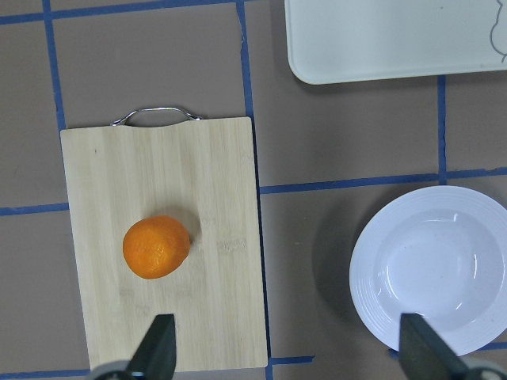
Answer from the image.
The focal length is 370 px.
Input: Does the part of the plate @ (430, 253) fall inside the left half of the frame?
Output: No.
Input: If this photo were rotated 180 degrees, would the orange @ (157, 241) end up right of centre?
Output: Yes.
